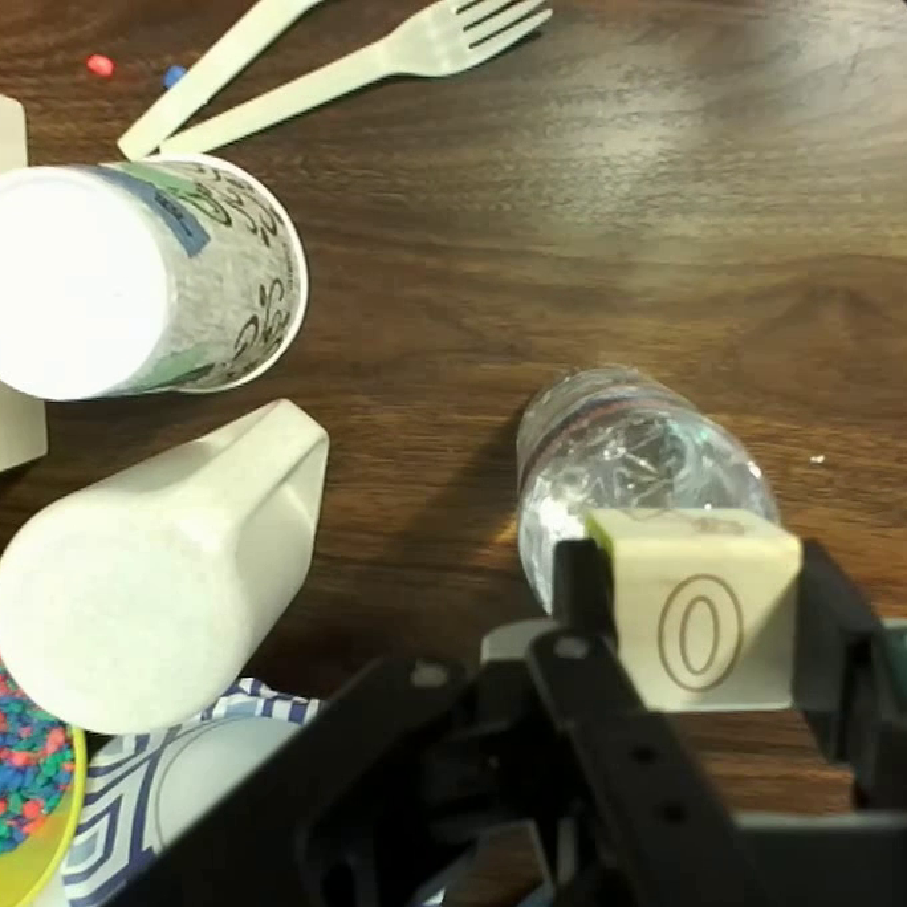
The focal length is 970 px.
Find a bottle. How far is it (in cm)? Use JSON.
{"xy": [637, 456], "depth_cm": 22.5}
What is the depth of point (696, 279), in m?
0.374
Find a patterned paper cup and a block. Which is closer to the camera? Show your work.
Patterned paper cup: pixel (220, 284), depth ≈ 29.6 cm
Block: pixel (707, 629), depth ≈ 16.0 cm
Comparison: 16.0 < 29.6
Closer: block
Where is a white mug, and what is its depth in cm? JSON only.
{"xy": [118, 605], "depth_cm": 29.1}
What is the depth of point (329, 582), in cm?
40.0
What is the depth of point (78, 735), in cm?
34.2
